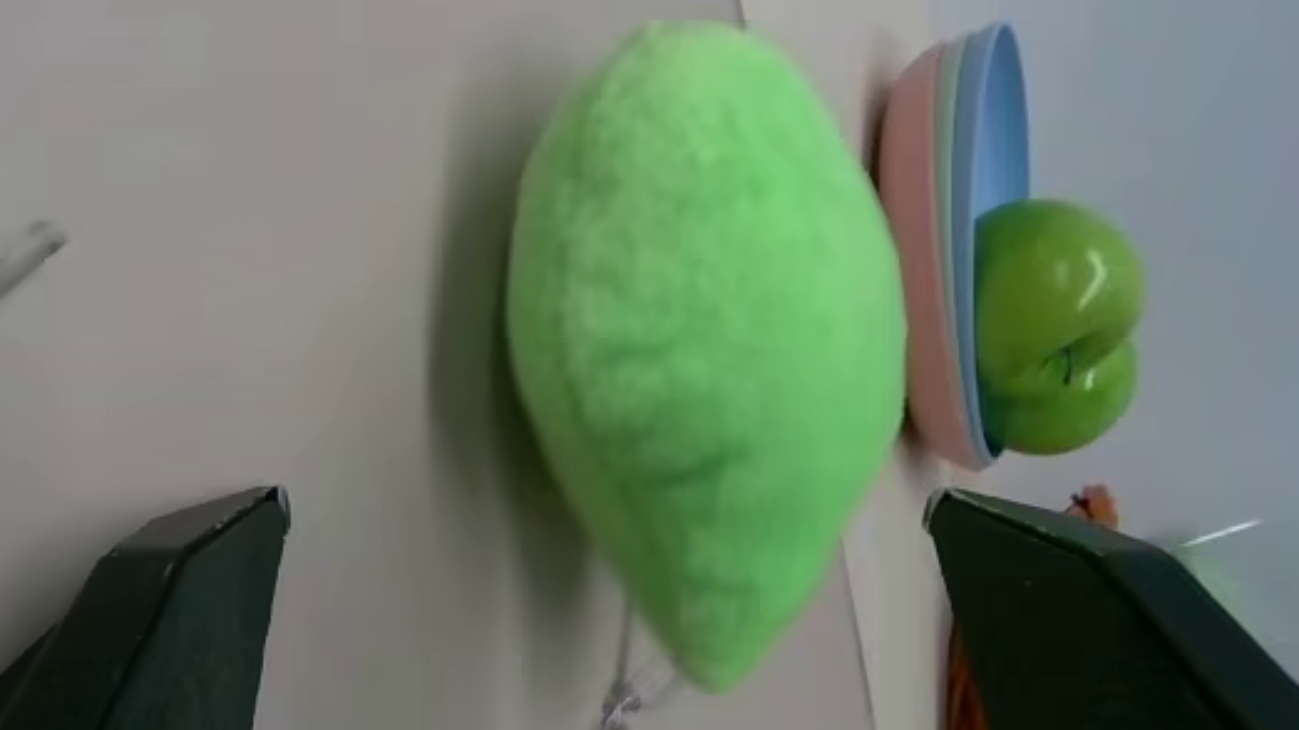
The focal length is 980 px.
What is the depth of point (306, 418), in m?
0.117
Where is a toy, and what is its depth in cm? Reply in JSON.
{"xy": [709, 336], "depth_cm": 12.1}
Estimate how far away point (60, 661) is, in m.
0.065
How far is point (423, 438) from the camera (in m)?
0.137
